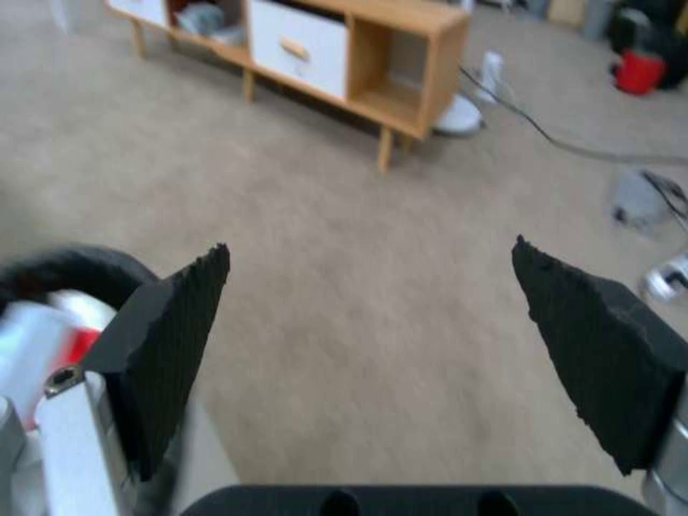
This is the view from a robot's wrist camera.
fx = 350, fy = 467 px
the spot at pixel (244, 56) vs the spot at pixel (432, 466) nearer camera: spot at pixel (432, 466)
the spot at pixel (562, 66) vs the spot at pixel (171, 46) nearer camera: spot at pixel (171, 46)
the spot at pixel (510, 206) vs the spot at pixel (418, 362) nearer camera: spot at pixel (418, 362)
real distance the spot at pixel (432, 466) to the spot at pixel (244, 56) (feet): 4.6
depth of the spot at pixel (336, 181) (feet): 4.1
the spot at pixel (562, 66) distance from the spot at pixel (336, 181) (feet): 6.8
